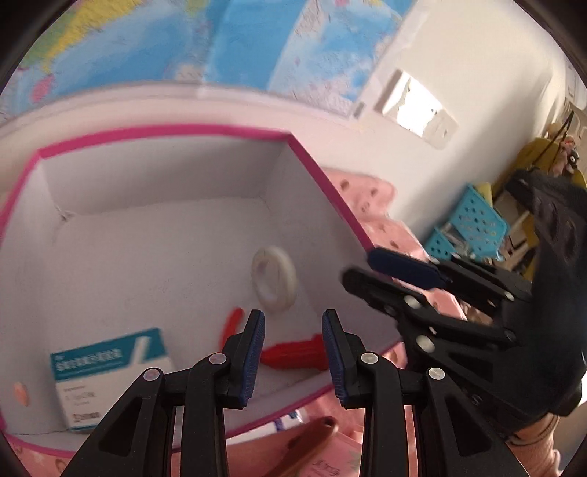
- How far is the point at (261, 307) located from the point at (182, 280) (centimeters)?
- The segment joining the point at (261, 307) and the point at (182, 280) has a length of 8 centimeters.
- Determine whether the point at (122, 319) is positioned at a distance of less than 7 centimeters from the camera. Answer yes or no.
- No
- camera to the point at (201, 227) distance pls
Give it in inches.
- From the viewpoint of this photo, the point at (201, 227) is 9 inches away.
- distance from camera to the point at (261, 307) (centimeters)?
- From where the picture was taken, the point at (261, 307) is about 22 centimeters away.
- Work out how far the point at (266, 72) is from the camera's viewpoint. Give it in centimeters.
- The camera is separated from the point at (266, 72) by 18 centimeters.
